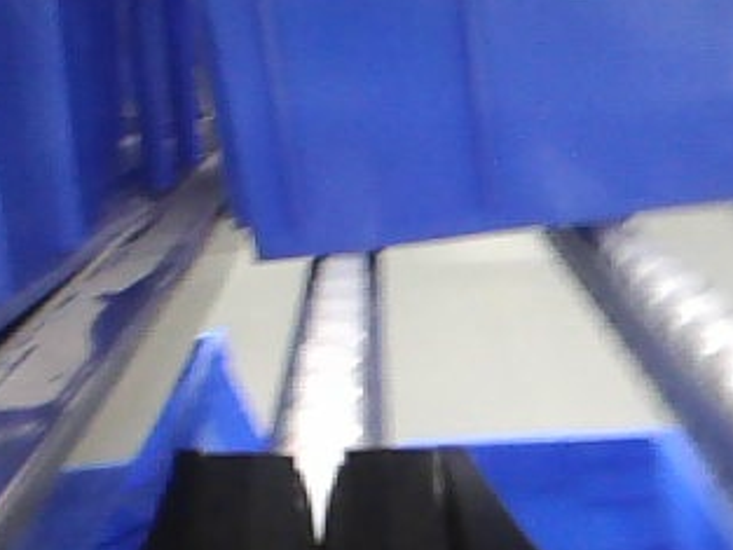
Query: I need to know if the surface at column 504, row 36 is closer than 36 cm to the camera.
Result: no
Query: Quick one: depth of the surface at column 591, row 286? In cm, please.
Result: 57.6 cm
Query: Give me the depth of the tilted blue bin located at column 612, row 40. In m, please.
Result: 0.560 m
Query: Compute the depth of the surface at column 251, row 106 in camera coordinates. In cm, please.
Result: 54.8 cm
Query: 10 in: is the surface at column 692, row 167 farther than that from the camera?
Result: yes
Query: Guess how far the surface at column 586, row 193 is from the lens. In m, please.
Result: 0.583 m
